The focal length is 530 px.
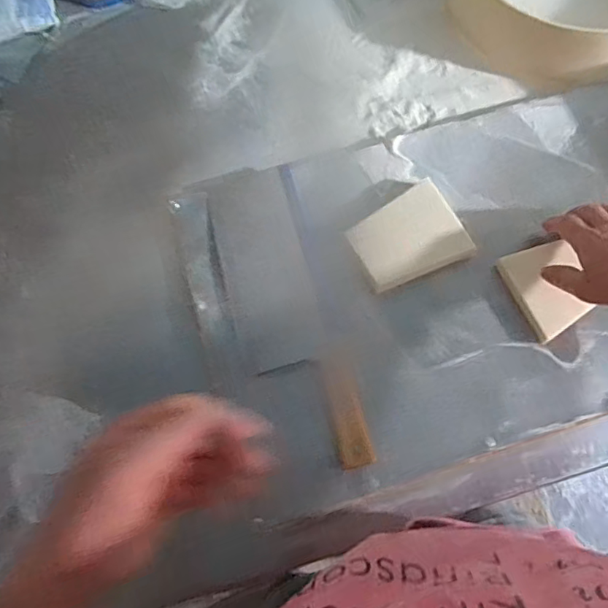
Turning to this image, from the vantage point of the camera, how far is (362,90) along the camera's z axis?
2.080 ft

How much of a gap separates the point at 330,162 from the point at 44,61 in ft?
1.26

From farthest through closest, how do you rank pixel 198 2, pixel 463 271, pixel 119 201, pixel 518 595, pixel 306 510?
1. pixel 198 2
2. pixel 119 201
3. pixel 463 271
4. pixel 306 510
5. pixel 518 595

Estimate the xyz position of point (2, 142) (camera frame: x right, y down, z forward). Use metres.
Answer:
(-0.344, -0.185, 0.618)

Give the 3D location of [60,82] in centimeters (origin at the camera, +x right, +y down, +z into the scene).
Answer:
(-29.4, -26.9, 64.8)

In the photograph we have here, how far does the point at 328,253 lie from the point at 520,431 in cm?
25.6

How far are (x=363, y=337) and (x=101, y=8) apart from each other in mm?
544

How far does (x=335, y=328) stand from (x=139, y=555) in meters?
0.29

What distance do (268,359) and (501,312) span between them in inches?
9.61

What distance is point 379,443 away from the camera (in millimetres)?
501

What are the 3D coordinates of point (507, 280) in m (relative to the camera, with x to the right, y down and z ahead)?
(0.210, -0.024, 0.541)

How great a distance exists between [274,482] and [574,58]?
1.833 ft

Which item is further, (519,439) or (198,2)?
(198,2)

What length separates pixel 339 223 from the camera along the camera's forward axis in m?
0.56

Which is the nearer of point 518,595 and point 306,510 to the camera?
point 518,595

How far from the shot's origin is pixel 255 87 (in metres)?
0.64

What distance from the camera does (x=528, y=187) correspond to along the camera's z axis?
0.58 m

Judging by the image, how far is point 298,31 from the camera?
664 mm

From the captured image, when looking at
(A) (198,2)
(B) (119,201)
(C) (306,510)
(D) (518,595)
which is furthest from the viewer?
(A) (198,2)

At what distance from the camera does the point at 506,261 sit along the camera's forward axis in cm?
53.7

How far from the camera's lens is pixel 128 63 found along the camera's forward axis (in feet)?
2.14

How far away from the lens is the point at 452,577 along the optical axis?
0.29 meters

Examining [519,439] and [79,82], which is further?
[79,82]
